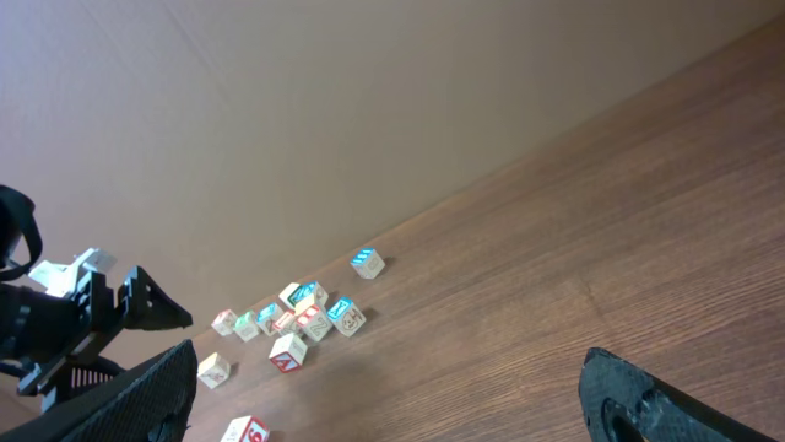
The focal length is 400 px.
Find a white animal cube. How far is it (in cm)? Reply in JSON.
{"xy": [345, 313], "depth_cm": 45.9}
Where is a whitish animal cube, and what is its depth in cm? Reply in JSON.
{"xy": [225, 321], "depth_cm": 66.5}
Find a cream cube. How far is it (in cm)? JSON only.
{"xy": [214, 370], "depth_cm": 54.1}
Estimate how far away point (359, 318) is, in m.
0.47
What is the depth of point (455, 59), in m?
0.54
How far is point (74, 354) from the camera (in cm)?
33.1
